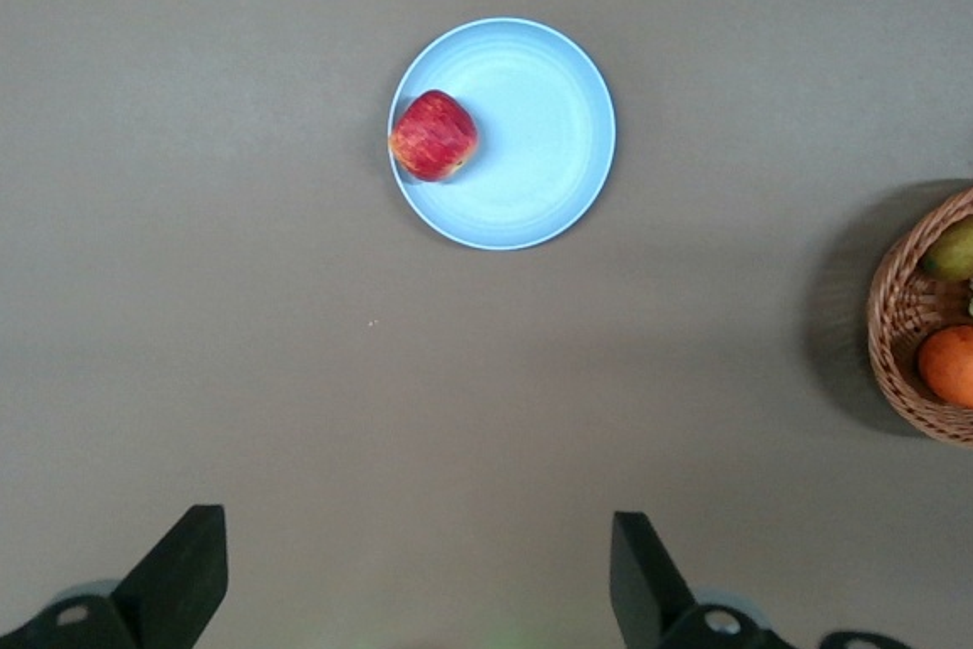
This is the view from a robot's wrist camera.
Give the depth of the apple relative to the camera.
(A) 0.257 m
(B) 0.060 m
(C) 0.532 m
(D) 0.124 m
C
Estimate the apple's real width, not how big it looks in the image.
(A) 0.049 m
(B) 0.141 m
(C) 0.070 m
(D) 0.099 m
C
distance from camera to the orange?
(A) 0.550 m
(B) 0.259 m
A
